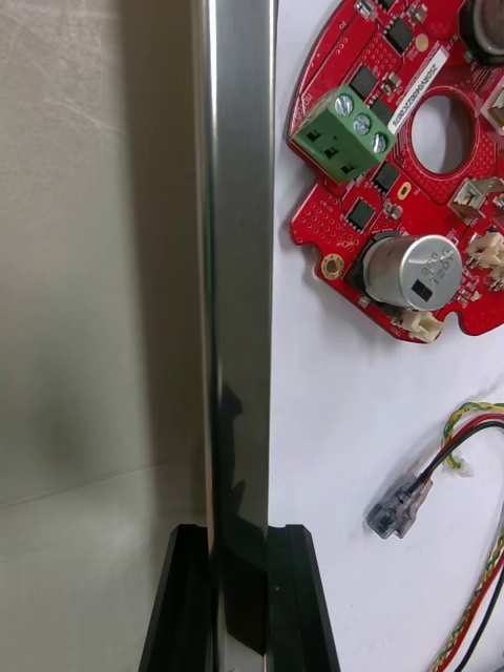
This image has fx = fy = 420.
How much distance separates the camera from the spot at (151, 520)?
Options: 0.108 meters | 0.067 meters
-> 0.108 meters
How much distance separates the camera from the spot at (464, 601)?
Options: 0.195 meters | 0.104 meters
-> 0.195 meters
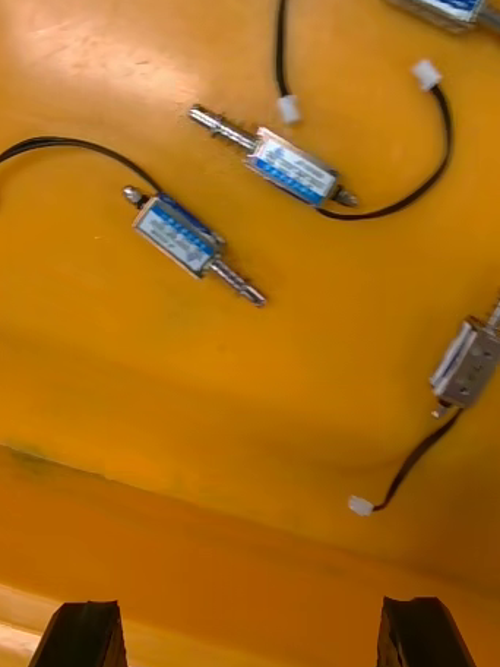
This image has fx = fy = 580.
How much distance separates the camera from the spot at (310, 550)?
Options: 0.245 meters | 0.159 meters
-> 0.245 meters
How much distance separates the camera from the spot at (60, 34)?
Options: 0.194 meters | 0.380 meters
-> 0.194 meters
